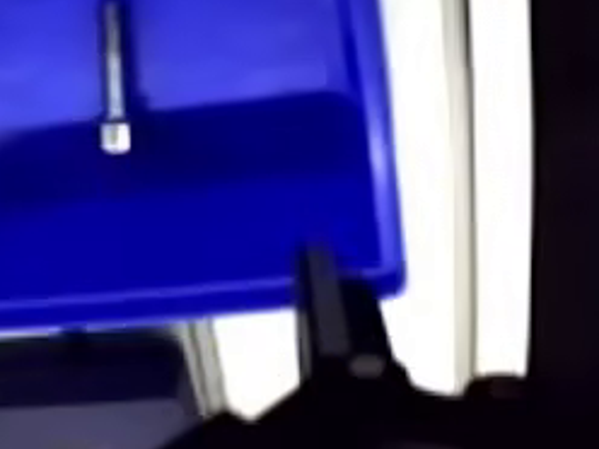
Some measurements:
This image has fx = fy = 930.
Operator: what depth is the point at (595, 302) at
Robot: 57.6 in
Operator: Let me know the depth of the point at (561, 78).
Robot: 50.2 in
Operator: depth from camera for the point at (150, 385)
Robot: 13.1 in
